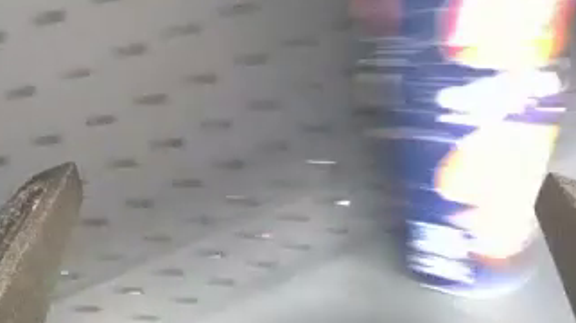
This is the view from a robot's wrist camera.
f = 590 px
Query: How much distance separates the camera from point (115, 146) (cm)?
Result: about 27.5 cm
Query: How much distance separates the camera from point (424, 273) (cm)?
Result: about 33.3 cm
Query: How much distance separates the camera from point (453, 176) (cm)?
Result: about 29.1 cm
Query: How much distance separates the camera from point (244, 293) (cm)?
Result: about 35.3 cm
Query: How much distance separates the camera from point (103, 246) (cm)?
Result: about 29.9 cm
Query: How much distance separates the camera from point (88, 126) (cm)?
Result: about 26.5 cm
